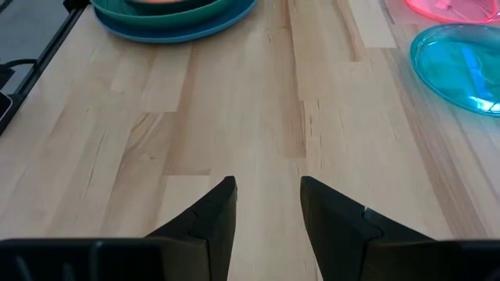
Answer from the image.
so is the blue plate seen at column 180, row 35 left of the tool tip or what Yep.
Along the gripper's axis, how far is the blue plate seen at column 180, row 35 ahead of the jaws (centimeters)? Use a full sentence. The approach-axis offset between the TCP and the blue plate seen at column 180, row 35 is 26.9 centimeters.
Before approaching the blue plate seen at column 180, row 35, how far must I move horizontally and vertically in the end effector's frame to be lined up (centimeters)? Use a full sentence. In the end effector's frame, pointing the fingers straight at the blue plate seen at column 180, row 35 calls for a shift of 10.3 centimeters left and 7.0 centimeters up.
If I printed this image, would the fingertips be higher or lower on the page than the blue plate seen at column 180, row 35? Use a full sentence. In the image, the fingertips appear lower than the blue plate seen at column 180, row 35.
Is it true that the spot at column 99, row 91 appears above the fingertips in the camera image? Yep.
